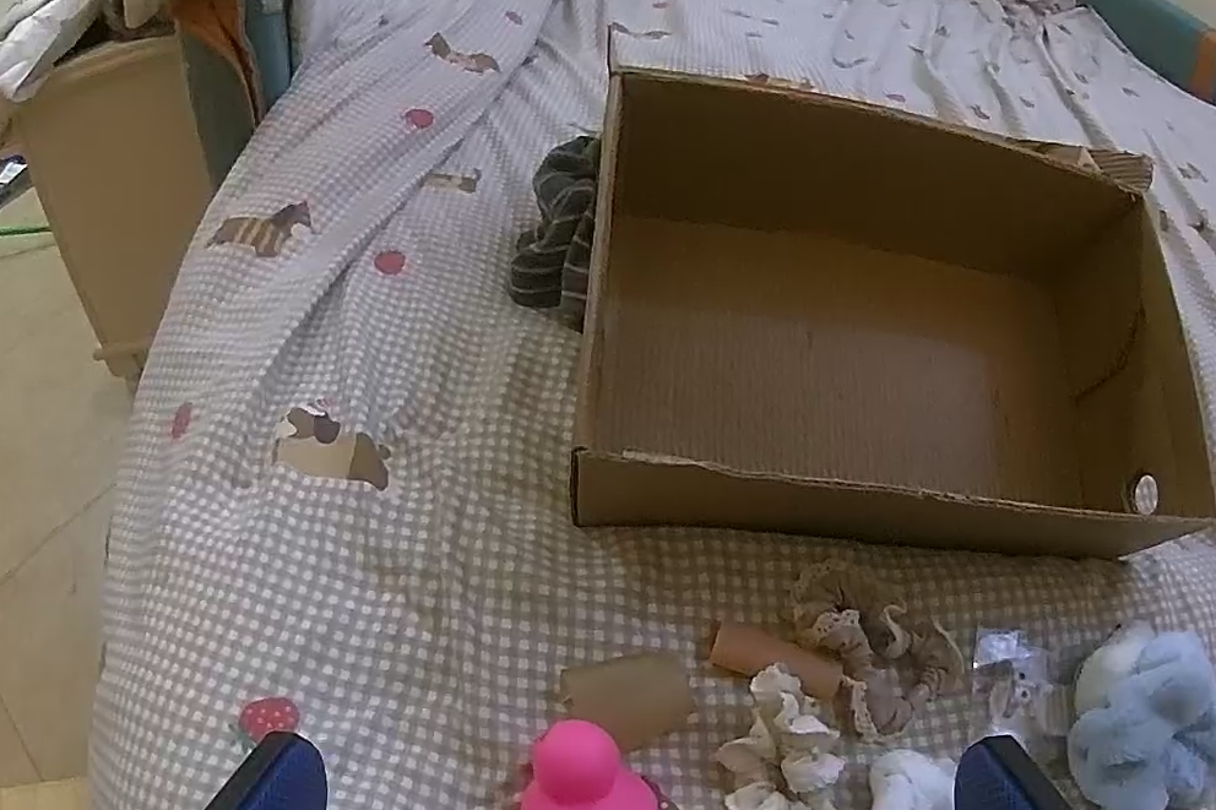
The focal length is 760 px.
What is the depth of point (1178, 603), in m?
0.306
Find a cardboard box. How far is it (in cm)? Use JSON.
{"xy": [856, 321], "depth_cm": 38.3}
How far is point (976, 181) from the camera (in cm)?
33.0
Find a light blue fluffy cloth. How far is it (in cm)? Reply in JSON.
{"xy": [1155, 746], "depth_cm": 22.9}
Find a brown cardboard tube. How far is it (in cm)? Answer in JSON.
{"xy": [741, 647], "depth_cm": 28.2}
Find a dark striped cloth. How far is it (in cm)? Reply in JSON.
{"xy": [549, 260], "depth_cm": 40.6}
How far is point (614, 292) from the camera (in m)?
0.376
